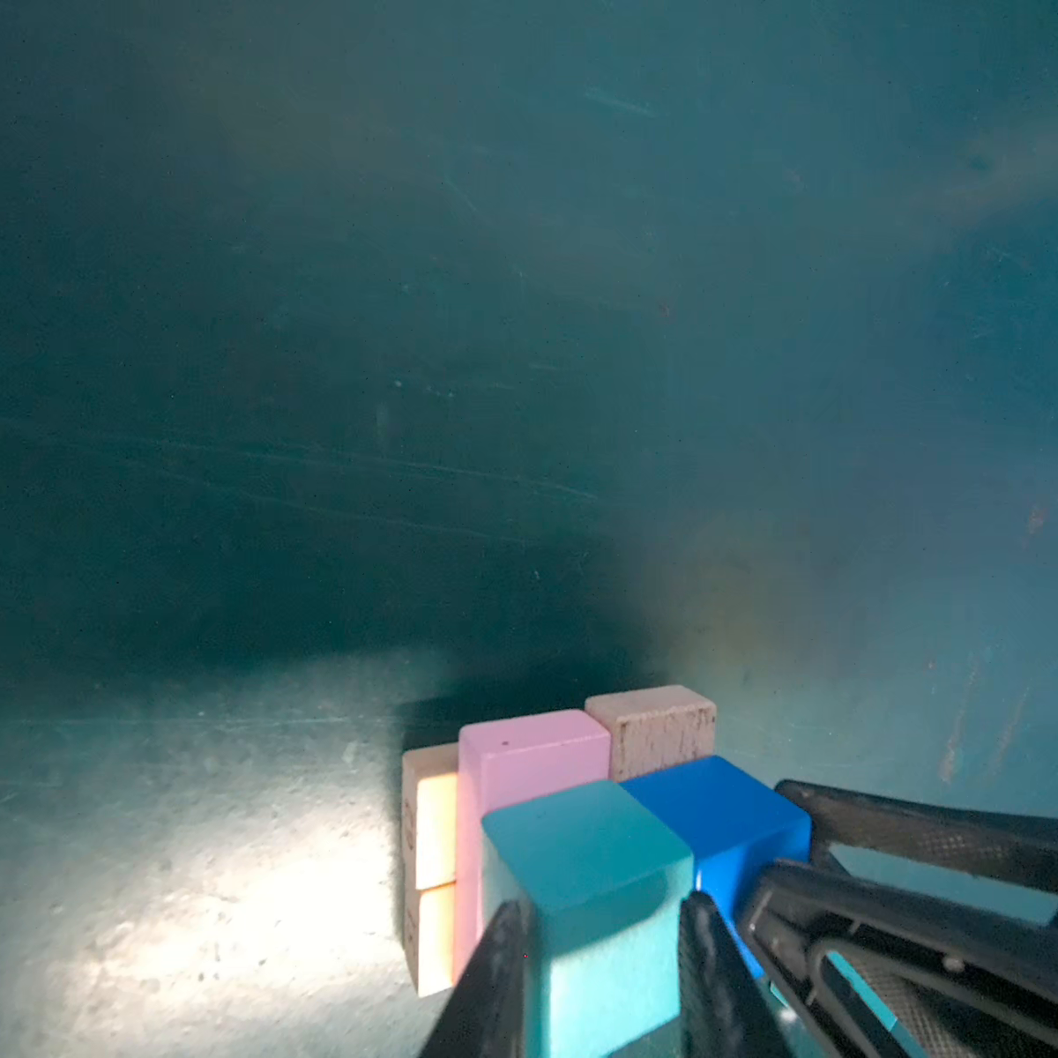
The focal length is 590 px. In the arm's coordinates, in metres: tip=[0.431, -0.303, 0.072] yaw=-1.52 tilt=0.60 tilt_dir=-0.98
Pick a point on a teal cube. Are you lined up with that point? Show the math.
Teal cube: at (580, 853)
Spot straight below the gripper: (594, 913)
Gap right in the image ≈ 0.003 m
Gap up in the image ≈ 0.003 m
Image right, in the arm's axes = (cos(yaw), sin(yaw)) = (cos(-1.52), sin(-1.52)) = (0.051, -0.999)
Image up, in the arm's axes = (-sin(yaw), cos(yaw)) = (0.999, 0.051)
Move = gap right × image right + gap up × image up = 0.003 × (0.051, -0.999) + 0.003 × (0.999, 0.051) = (0.003, -0.003) m
Target = tip + move = (0.431, -0.303) + (0.003, -0.003) = (0.434, -0.306) m
Distance to move = √(0.003² + (-0.003)²) = 0.004 m
Lined up (within 0.02 m)? 0.004 < 0.02, so yes
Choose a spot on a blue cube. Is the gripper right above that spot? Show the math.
Blue cube: at (733, 821)
Spot straight below the gripper: (594, 913)
Gap right in the image ≈ 0.038 m
Gap up in the image ≈ -0.002 m
Image right, in the arm's axes = (cos(yaw), sin(yaw)) = (cos(-1.52), sin(-1.52)) = (0.051, -0.999)
Image up, in the arm's axes = (-sin(yaw), cos(yaw)) = (0.999, 0.051)
Move = gap right × image right + gap up × image up = 0.038 × (0.051, -0.999) + (-0.002) × (0.999, 0.051) = (0.000, -0.038) m
Target = tip + move = (0.431, -0.303) + (0.000, -0.038) = (0.431, -0.341) m
Distance to move = √(0.000² + (-0.038)²) = 0.038 m
Lined up (within 0.02 m)? 0.038 ≥ 0.02, so no
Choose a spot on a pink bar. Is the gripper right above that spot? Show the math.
Pink bar: at (527, 758)
Spot straight below the gripper: (594, 913)
Gap right in the image ≈ 0.001 m
Gap up in the image ≈ 0.013 m
Image right, in the arm's axes = (cos(yaw), sin(yaw)) = (cos(-1.52), sin(-1.52)) = (0.051, -0.999)
Image up, in the arm's axes = (-sin(yaw), cos(yaw)) = (0.999, 0.051)
Move = gap right × image right + gap up × image up = 0.001 × (0.051, -0.999) + 0.013 × (0.999, 0.051) = (0.013, 0.000) m
Target = tip + move = (0.431, -0.303) + (0.013, 0.000) = (0.444, -0.303) m
Distance to move = √(0.013² + 0.000²) = 0.013 m
Lined up (within 0.02 m)? 0.013 < 0.02, so yes
